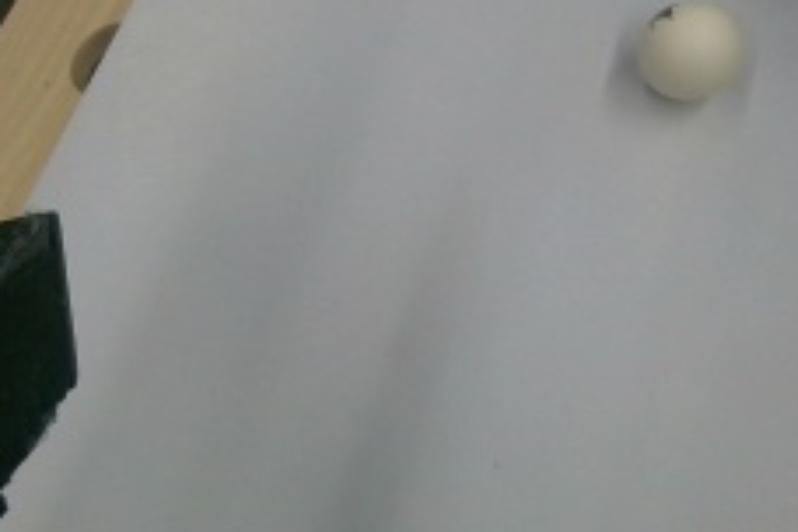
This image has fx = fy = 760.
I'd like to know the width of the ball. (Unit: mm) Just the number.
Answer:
43
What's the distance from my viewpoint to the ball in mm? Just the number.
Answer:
298
